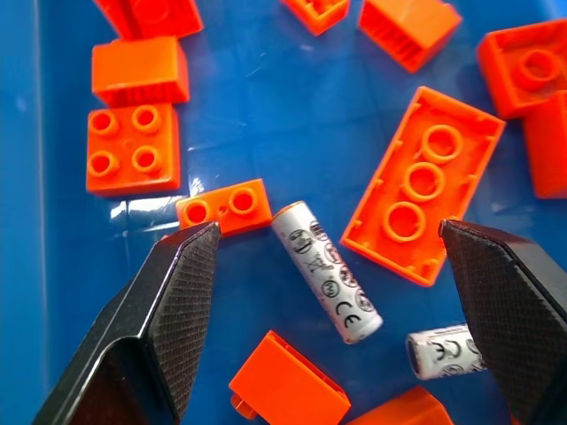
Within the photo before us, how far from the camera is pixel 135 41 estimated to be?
134 mm

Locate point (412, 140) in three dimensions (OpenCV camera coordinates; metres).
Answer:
(0.050, -0.027, 0.130)

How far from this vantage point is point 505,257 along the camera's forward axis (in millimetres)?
72

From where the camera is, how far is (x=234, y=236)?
0.439 feet

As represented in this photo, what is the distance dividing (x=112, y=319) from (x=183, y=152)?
0.091 metres

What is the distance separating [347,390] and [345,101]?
0.110 meters

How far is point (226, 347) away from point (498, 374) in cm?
8.5

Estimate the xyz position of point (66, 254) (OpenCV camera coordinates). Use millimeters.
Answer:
(-80, 16, 131)

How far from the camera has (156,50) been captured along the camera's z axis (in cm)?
13.2

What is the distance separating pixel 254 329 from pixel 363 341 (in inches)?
1.54

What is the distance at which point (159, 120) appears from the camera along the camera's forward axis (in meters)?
0.132

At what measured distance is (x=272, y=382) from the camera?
0.110 metres

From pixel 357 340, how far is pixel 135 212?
0.308ft

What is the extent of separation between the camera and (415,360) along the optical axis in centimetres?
11.2

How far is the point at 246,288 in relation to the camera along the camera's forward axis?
13.0 centimetres

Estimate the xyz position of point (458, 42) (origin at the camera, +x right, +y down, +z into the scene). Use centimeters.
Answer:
(7.5, -7.1, 14.4)

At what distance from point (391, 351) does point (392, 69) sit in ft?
0.365

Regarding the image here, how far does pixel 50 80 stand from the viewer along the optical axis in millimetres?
144
